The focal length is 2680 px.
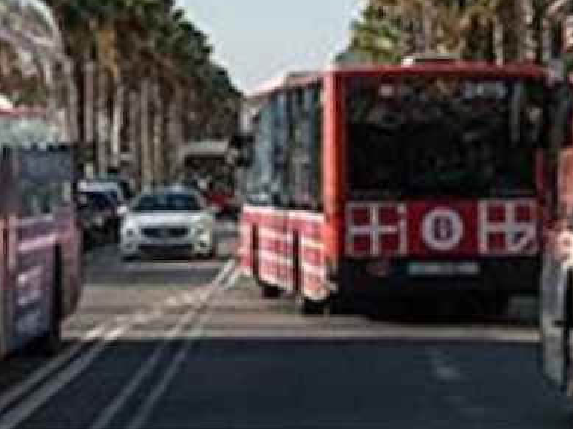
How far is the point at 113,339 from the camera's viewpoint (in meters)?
29.0

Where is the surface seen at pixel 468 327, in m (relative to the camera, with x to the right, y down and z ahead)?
(2.11, 1.31, 31.14)

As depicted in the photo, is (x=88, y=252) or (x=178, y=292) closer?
(x=178, y=292)

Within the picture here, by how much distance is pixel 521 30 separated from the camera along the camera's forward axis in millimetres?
60400

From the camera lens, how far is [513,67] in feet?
105

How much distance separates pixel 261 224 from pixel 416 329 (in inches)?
333

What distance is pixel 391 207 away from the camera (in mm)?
30836

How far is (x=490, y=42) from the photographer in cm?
7488

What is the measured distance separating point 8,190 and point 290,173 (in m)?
12.8

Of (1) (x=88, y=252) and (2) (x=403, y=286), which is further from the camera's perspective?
(1) (x=88, y=252)

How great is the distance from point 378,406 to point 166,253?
36.4 m

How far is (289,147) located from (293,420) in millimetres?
16491

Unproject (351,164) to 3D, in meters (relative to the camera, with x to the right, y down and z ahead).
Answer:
(0.75, -0.57, 30.85)

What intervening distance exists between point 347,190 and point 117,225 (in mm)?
41575

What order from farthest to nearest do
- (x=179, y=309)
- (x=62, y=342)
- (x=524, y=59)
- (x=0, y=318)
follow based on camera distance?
(x=524, y=59)
(x=179, y=309)
(x=62, y=342)
(x=0, y=318)

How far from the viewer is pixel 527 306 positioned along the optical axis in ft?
118

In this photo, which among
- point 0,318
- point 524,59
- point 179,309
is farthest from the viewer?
point 524,59

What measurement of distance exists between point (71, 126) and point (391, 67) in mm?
4418

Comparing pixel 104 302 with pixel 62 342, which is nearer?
pixel 62 342

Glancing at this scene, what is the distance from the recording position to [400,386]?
2211 centimetres

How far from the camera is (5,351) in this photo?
22.2m

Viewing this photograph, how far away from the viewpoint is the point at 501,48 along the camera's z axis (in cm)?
7108

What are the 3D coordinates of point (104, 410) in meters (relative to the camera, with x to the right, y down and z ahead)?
(-1.35, 1.45, 19.97)
